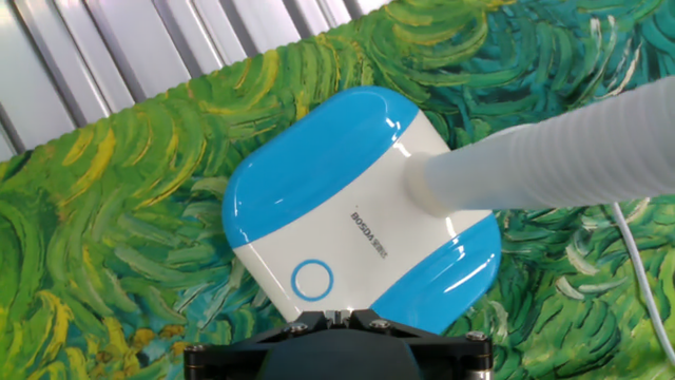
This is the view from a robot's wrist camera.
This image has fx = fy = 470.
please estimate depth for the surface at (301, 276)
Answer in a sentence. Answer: The camera sees the surface at (301, 276) at a depth of 11.7 inches.
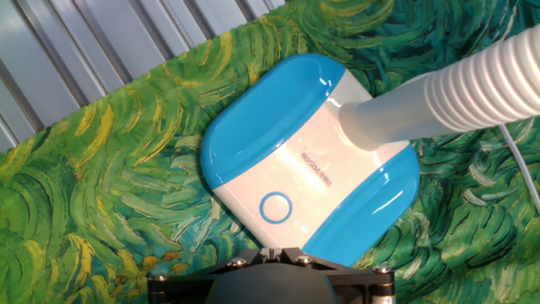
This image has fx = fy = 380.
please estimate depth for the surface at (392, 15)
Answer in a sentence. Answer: The camera sees the surface at (392, 15) at a depth of 14.3 inches.
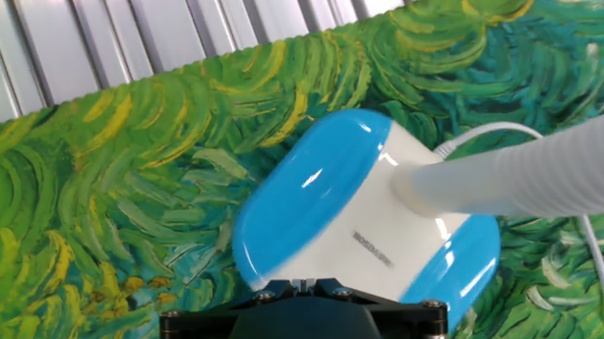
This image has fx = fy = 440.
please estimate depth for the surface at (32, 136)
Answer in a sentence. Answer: The camera sees the surface at (32, 136) at a depth of 12.3 inches.
